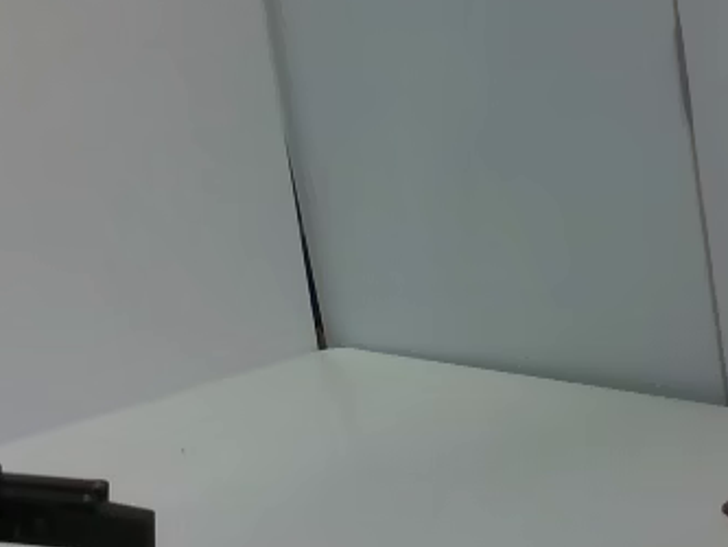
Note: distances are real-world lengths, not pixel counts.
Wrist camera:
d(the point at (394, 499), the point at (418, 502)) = 1.5 cm
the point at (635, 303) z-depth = 75.0 cm
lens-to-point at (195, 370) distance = 95.2 cm
